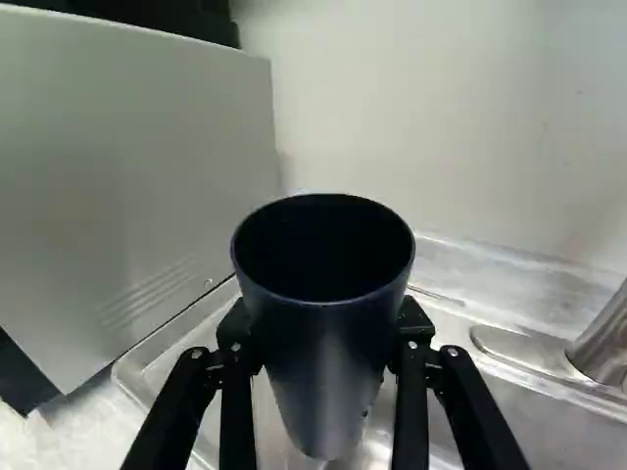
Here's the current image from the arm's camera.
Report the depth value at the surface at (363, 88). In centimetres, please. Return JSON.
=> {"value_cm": 34.7}
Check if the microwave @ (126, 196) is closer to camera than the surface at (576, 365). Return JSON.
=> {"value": true}
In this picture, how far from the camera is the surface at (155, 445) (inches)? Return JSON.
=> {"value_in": 3.2}
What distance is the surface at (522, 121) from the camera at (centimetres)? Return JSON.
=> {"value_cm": 28.5}
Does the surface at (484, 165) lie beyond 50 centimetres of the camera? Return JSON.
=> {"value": false}
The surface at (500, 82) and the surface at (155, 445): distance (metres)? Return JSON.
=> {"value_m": 0.434}
